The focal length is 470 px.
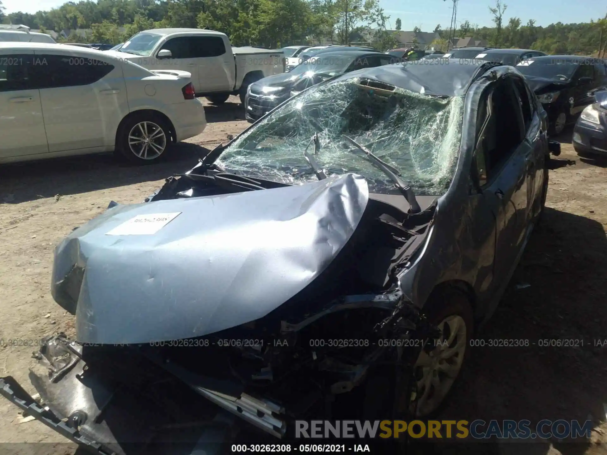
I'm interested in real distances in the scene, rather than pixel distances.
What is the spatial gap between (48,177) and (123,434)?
580 centimetres

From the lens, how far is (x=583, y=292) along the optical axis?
3.79m

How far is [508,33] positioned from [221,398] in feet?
155

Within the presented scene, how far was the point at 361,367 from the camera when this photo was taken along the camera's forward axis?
1.86 meters

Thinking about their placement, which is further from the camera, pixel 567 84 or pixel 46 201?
pixel 567 84

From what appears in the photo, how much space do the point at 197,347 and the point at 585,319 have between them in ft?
9.43

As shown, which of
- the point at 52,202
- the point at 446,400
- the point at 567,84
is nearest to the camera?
the point at 446,400

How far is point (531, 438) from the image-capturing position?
249cm

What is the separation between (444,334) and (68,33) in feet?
241

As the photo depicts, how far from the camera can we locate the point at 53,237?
479 centimetres

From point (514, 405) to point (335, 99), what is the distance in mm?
2366

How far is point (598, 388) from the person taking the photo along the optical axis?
2809mm

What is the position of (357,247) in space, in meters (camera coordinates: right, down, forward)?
(0.26, 0.10, 2.30)

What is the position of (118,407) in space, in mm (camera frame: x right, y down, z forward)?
(-825, 805, 2113)

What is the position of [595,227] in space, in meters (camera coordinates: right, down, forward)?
(3.10, 0.00, 5.02)

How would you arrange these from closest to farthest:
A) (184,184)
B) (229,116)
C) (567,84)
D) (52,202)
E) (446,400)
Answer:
(446,400), (184,184), (52,202), (567,84), (229,116)

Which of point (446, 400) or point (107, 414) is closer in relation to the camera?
point (107, 414)

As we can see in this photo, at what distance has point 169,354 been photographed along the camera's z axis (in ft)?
6.76

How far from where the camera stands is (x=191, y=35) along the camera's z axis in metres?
11.6

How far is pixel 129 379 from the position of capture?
2.14 meters

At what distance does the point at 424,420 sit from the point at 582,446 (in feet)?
2.67

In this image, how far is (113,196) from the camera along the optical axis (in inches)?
233

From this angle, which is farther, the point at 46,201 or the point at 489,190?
the point at 46,201
